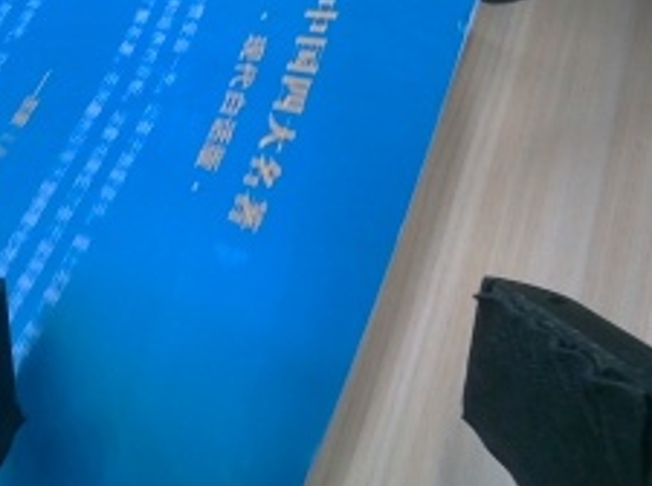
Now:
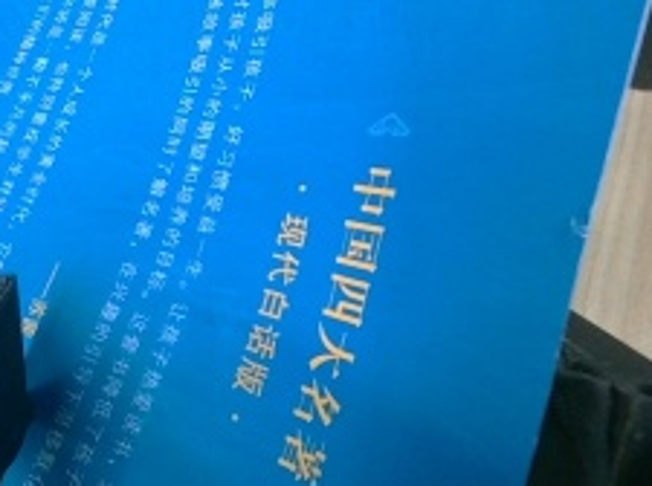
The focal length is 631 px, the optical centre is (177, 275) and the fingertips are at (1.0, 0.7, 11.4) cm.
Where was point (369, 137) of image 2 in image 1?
out of view
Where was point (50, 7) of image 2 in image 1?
out of view
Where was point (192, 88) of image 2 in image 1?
out of view
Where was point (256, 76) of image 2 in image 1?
out of view
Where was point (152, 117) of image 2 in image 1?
out of view
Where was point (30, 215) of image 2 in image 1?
[25, 32]
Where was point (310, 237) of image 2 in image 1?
[267, 52]
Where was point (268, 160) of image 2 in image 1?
out of view
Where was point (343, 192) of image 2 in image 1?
[296, 17]
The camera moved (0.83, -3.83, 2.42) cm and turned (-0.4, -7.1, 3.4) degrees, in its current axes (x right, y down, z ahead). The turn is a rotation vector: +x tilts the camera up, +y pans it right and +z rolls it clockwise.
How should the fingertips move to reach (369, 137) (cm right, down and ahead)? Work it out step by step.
Match in image 1: out of view, so can't triangulate
Depth by eye ≈ 8.3 cm
Right of the camera = (x − centre x) × depth / focal length = (369 − 177) × 8.3 / 631 = 2.5 cm
Down from the camera = (y − centre y) × depth / focal length = (137 − 275) × 8.3 / 631 = -1.8 cm
Offset = (right, down, depth) − fingertips = (2.5, -1.8, 8.3) − (1.0, 0.7, 11.4) = (1.5, -2.5, -3.1) cm
Would the fingertips close on that exact spot? no
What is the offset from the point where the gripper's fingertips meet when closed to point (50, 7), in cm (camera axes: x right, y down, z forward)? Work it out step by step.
Match in image 1: out of view, so can't triangulate
Depth by eye ≈ 13.1 cm
Right of the camera = (x − centre x) × depth / focal length = (50 − 177) × 13.1 / 631 = -2.6 cm
Down from the camera = (y − centre y) × depth / focal length = (7 − 275) × 13.1 / 631 = -5.6 cm
Offset = (right, down, depth) − fingertips = (-2.6, -5.6, 13.1) − (1.0, 0.7, 11.4) = (-3.6, -6.3, 1.7) cm
Would the fingertips close on that exact spot? no
